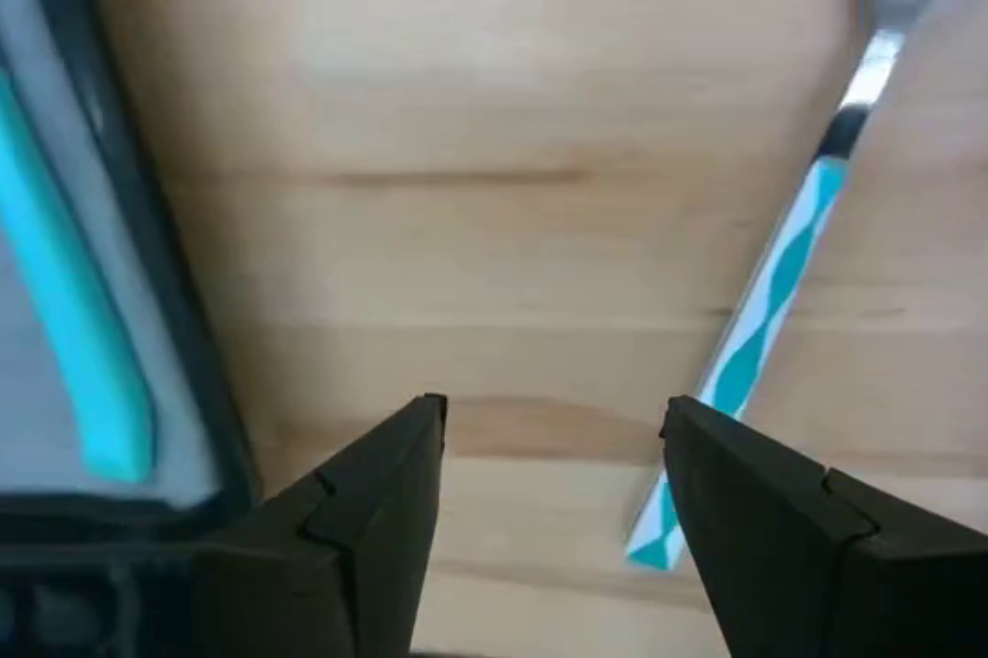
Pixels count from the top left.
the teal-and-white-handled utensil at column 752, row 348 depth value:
14.3 centimetres
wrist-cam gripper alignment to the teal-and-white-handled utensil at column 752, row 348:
4.8 centimetres to the right; 0.1 centimetres up
